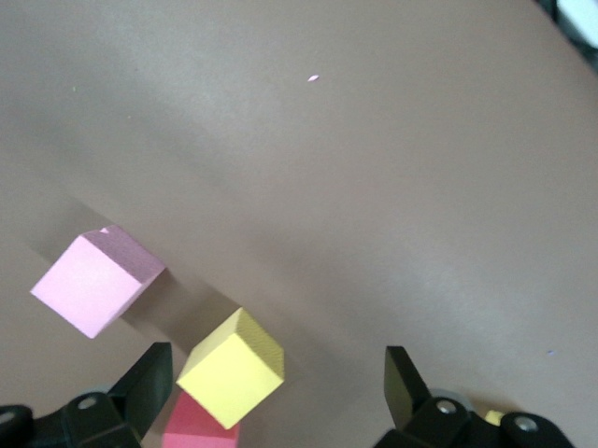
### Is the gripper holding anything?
No, the gripper's fingers are apart with nothing held between them.

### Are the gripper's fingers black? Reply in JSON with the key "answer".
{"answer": "yes"}

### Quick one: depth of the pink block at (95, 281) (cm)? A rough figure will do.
around 28 cm

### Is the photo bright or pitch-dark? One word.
Bright

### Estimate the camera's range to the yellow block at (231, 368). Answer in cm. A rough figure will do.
around 29 cm

